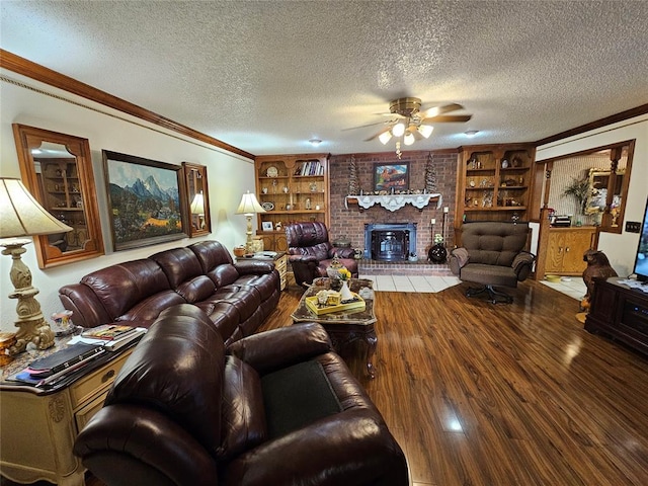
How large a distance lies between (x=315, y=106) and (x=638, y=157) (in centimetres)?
361

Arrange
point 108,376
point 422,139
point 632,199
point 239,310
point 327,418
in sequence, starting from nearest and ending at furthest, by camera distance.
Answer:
point 327,418
point 108,376
point 239,310
point 632,199
point 422,139

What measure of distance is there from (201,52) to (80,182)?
1.39 metres

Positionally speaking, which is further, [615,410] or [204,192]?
[204,192]

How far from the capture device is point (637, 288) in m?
2.52

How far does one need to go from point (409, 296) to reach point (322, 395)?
2.99 meters

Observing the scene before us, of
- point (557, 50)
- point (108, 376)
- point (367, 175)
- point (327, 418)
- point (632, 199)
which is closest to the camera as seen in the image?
point (327, 418)

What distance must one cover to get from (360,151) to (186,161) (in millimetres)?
3188

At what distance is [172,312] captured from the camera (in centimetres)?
132

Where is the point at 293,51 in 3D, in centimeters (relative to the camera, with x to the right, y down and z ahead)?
(-19, -121, 171)

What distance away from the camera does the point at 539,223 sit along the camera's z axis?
15.2ft

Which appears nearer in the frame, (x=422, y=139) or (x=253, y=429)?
(x=253, y=429)

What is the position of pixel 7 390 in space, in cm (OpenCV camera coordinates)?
(-142, 66, 122)

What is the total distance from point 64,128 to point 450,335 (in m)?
3.82

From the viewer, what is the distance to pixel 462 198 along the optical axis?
526cm

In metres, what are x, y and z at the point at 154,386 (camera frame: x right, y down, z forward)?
(-0.53, 0.45, 0.85)

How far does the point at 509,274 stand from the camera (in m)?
3.61

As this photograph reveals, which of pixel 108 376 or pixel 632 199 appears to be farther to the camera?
pixel 632 199

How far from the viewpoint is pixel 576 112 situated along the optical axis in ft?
10.2

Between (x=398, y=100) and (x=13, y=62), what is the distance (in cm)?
274

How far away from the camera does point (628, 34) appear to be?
1.59 m

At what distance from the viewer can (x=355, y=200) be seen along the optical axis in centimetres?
566

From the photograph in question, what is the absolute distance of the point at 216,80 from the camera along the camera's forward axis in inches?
83.1
